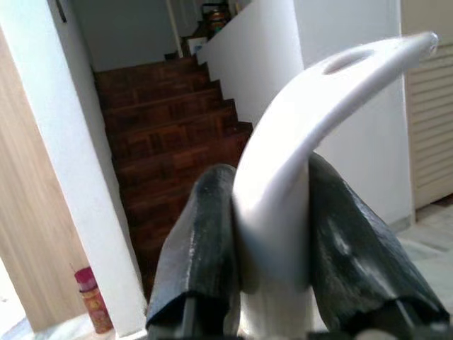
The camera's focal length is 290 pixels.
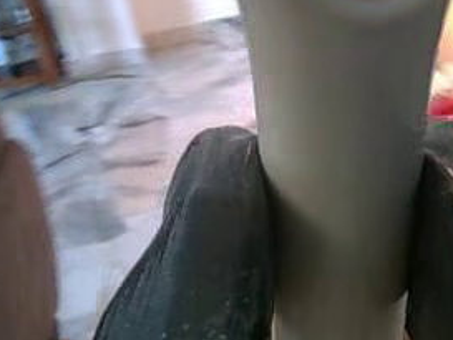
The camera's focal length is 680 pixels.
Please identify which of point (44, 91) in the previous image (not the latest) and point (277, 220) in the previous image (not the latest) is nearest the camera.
Point (277, 220) in the previous image (not the latest) is the nearer one.

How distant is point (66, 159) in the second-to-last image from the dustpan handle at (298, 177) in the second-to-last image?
~0.97 meters

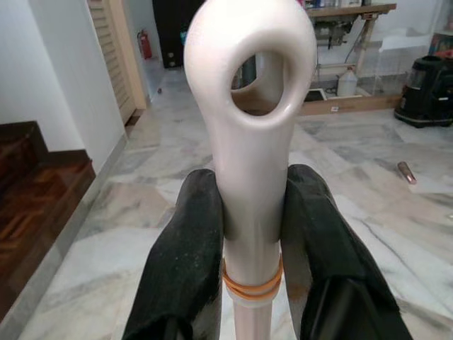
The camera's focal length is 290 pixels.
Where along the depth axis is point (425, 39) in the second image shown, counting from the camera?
The depth is 0.07 meters.

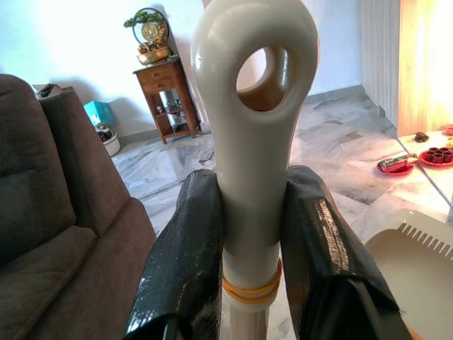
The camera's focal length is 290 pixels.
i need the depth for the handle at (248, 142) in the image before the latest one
The camera is 0.07 meters from the handle at (248, 142) in the image before the latest one.

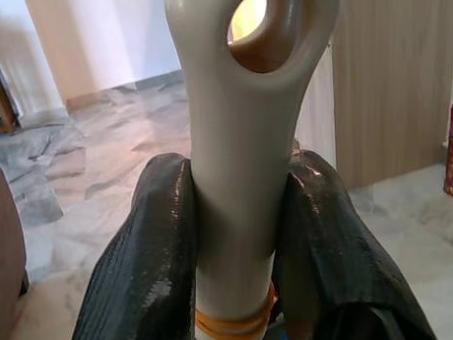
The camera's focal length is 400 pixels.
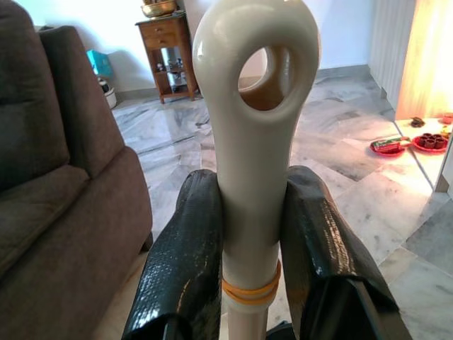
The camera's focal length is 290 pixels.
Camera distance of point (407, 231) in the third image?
Roughly 1.02 meters.

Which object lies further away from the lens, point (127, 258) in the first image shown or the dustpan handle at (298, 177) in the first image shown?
Point (127, 258) in the first image shown is the more distant one.

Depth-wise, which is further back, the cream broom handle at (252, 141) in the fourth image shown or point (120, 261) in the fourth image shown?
Point (120, 261) in the fourth image shown is farther.

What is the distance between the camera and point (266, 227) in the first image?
I'd estimate 0.06 meters.

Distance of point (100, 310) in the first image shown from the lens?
1.24 meters from the camera.

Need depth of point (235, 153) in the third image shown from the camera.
Around 0.07 meters.

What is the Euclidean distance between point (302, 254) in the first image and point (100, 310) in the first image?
1.43 meters or so.

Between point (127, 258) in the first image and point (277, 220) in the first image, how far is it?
The distance is about 1.05 meters.

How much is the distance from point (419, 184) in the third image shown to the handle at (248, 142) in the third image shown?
Looks like 1.44 meters.

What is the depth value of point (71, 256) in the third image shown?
1.05 meters or so.

